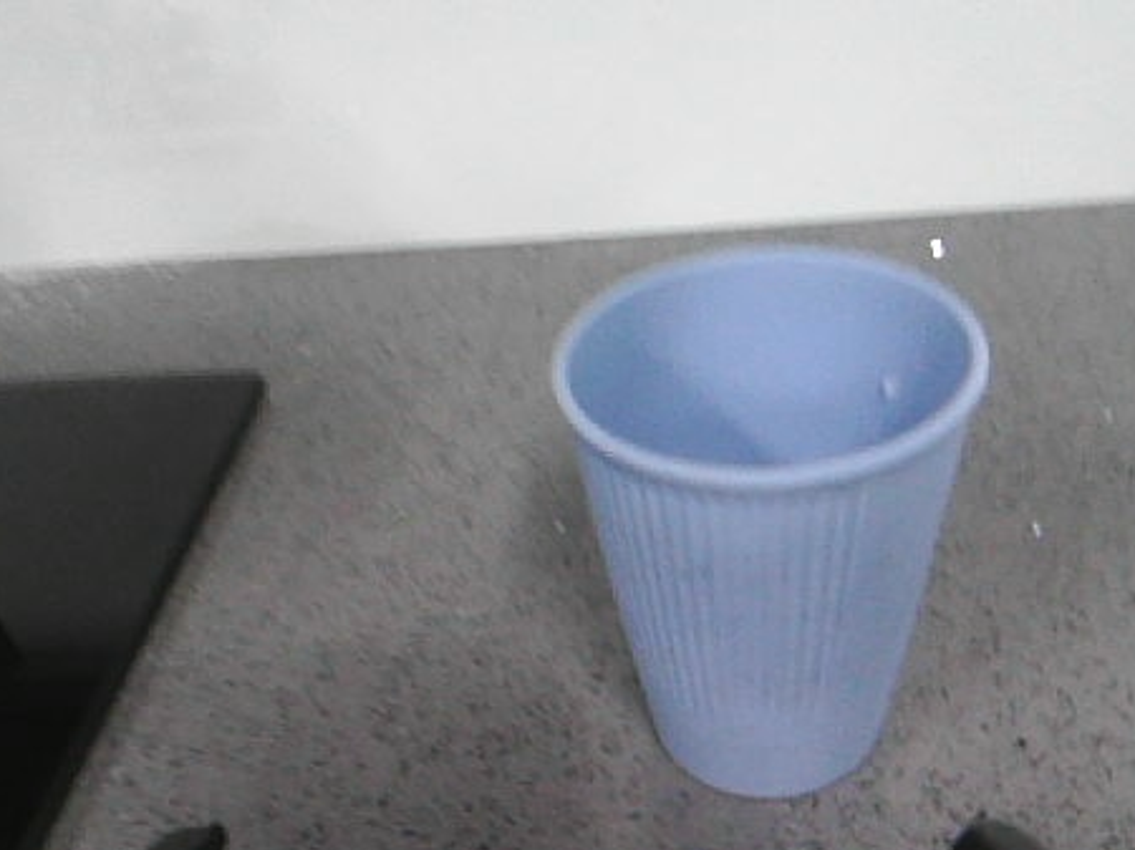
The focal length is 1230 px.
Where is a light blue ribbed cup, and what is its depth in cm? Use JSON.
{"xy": [770, 530], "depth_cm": 21.2}
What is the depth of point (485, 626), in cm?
34.1
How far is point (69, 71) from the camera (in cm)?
47.7
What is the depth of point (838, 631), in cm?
23.9
